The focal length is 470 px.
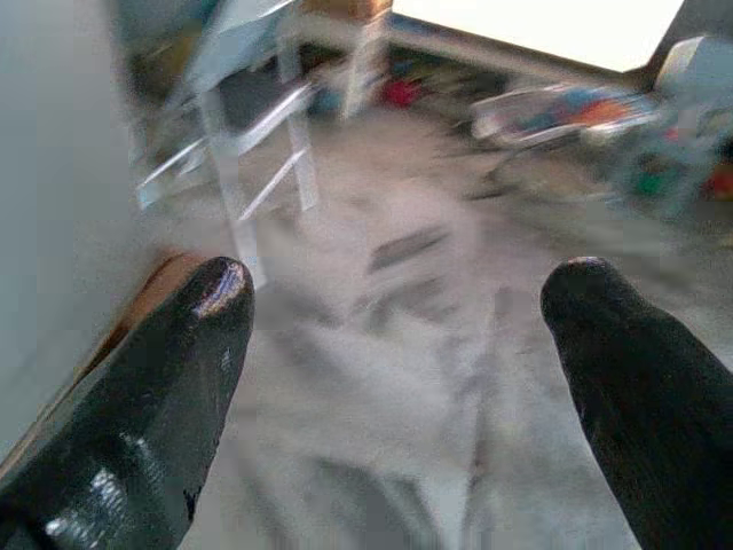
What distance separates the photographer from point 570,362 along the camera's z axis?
0.092m

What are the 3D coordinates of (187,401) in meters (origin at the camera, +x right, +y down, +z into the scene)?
(-0.026, 0.019, 0.066)

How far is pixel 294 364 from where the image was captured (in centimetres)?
99.8

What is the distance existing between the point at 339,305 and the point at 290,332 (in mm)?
156

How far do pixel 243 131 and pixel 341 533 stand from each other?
77.1 cm

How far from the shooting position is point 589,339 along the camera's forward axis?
0.084m

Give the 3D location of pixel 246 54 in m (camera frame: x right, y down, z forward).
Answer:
(-0.278, -0.499, 1.070)

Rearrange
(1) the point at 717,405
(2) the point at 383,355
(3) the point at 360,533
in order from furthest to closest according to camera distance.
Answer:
(2) the point at 383,355 → (3) the point at 360,533 → (1) the point at 717,405

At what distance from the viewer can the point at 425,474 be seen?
876 millimetres

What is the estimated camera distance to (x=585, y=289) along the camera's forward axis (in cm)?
9.0

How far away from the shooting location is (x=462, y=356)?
1.110 meters

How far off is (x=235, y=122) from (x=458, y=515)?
2.858 feet

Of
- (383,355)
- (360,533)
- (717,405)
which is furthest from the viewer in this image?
(383,355)

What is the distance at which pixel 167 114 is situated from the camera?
89.5 cm

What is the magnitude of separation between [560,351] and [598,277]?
0.060 ft

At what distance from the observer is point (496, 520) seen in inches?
33.09

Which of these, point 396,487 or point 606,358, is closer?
point 606,358

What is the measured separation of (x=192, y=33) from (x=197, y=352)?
2.934 ft

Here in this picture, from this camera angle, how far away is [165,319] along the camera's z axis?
3.02 inches

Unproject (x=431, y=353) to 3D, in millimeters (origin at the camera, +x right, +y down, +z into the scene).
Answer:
(153, 199, 1100)

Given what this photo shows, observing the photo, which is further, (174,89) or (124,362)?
(174,89)

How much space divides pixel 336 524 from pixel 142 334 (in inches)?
33.25

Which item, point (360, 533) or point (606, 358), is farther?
point (360, 533)
